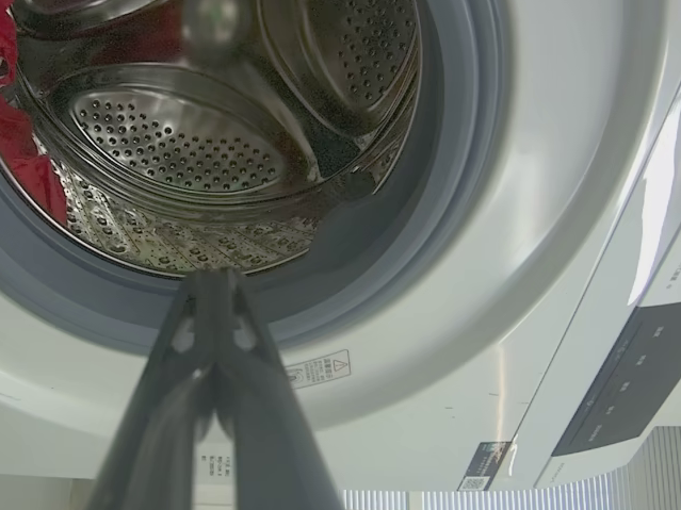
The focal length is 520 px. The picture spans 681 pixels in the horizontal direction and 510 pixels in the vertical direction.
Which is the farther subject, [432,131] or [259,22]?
[259,22]

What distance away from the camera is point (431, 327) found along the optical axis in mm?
388

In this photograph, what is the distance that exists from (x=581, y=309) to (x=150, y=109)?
0.544 m

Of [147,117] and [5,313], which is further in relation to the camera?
[147,117]

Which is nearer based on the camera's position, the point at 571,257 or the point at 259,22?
the point at 571,257

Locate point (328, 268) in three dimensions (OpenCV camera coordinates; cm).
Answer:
(-0.9, 1.0, 38.6)

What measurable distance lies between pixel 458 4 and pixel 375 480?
1.178 ft

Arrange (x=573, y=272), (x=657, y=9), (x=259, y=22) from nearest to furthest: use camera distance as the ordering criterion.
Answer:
(x=657, y=9)
(x=573, y=272)
(x=259, y=22)

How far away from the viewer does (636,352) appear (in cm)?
41.7

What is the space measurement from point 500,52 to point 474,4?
30mm

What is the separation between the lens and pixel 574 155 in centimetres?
32.7

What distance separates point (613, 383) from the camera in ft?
1.417

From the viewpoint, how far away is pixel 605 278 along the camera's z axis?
0.366 meters

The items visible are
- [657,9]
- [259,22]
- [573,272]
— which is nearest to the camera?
[657,9]

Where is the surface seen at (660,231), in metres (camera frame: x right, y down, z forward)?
(0.186, -0.014, 0.354)

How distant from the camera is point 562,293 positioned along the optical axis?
367 mm

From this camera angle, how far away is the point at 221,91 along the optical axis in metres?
0.662

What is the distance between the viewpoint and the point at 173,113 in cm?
67.2

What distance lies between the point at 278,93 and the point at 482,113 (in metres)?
0.410

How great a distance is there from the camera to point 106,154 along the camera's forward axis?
688 mm

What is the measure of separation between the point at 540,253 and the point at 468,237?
44 mm

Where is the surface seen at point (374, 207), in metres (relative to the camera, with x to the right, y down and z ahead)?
(0.022, -0.033, 0.377)

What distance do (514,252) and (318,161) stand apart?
0.410 meters
